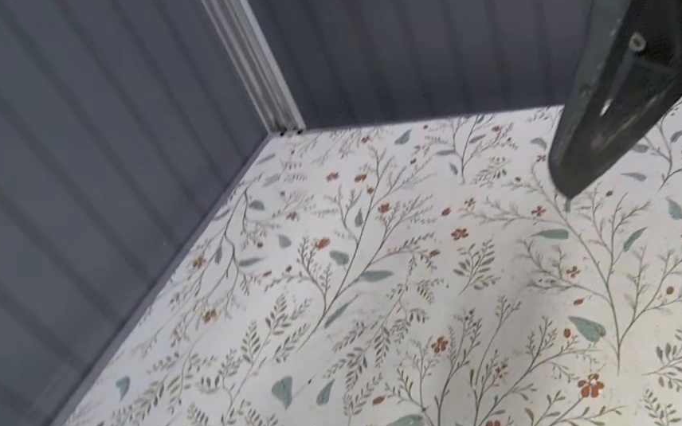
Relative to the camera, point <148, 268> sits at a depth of 67.9 cm.
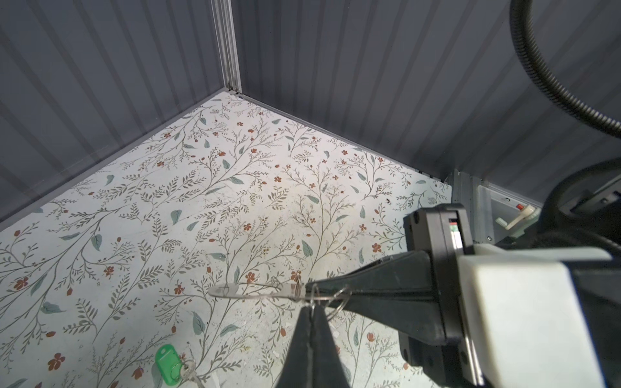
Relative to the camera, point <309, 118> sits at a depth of 70.1 cm.
